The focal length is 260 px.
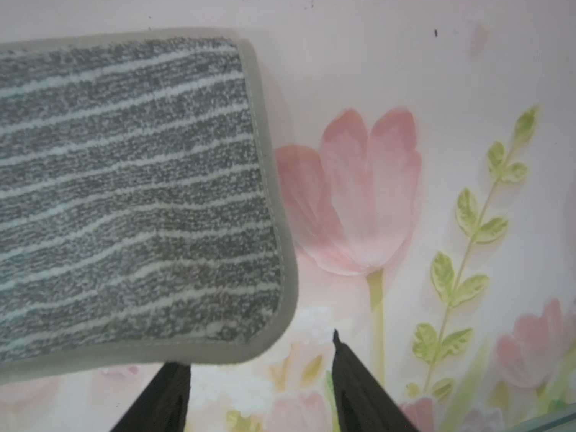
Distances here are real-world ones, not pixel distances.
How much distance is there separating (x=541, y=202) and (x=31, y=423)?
367 mm

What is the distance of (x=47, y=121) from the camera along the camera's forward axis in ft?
0.353

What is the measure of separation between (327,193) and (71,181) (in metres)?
0.136

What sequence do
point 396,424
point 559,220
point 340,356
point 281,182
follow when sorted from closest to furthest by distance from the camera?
point 396,424, point 340,356, point 281,182, point 559,220

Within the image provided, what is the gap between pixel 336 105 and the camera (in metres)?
0.157

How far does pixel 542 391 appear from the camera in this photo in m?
0.256

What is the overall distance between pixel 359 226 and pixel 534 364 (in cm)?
21.1

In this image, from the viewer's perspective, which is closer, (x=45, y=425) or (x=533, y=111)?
(x=45, y=425)

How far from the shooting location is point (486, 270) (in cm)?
21.4

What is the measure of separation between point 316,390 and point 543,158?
230 mm

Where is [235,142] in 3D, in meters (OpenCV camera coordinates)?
(-0.029, -0.037, 0.137)

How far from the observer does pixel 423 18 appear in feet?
0.549

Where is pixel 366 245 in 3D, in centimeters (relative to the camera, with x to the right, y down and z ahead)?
(5.1, 1.8, 17.8)

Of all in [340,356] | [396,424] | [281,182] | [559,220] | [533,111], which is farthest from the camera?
[559,220]

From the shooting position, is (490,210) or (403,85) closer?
(403,85)

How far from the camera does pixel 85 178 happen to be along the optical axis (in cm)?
11.2

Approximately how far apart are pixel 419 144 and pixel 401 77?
0.041 m

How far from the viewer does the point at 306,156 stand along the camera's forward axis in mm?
156

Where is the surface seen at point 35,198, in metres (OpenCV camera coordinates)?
(-0.118, -0.008, 0.107)

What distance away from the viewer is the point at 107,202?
0.378 feet

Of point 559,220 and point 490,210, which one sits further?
point 559,220

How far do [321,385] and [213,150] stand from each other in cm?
16.3

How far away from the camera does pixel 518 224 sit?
21.7cm
